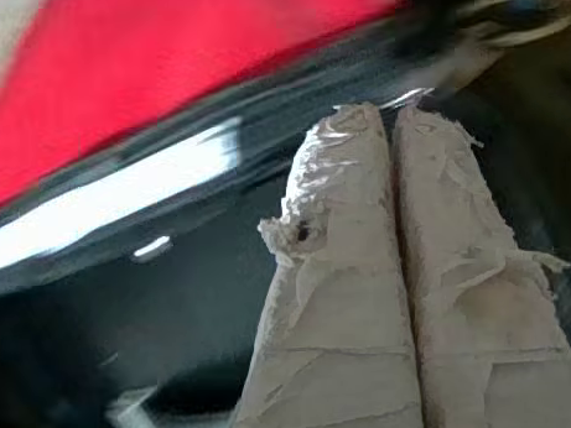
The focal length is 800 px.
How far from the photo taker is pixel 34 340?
371 mm

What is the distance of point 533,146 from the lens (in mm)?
186

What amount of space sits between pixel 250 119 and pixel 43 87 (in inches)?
6.29

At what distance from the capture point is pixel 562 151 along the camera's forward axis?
194 millimetres

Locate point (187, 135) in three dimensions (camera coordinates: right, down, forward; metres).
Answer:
(-0.028, -0.023, 0.230)

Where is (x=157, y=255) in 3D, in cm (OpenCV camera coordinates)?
(-4.6, 1.5, 29.2)

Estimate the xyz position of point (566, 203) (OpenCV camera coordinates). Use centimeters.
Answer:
(6.8, -0.3, 18.8)

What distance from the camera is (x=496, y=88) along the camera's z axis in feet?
0.609

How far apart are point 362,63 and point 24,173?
0.596 ft

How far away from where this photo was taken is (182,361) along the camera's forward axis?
31.8 cm

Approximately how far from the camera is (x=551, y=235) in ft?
0.598

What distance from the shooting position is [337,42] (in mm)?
196

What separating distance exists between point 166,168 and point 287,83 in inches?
2.25

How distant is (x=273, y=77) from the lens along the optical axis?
0.208m

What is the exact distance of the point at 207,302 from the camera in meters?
0.290
